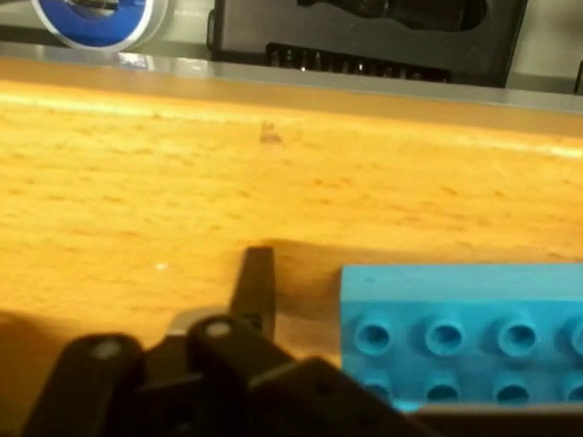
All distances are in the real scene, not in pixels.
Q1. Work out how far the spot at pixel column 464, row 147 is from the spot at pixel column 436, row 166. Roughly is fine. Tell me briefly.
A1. 8 mm

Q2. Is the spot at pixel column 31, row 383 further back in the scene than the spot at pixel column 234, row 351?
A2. yes

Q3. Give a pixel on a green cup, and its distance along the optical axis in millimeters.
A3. There isn't a green cup in this view.

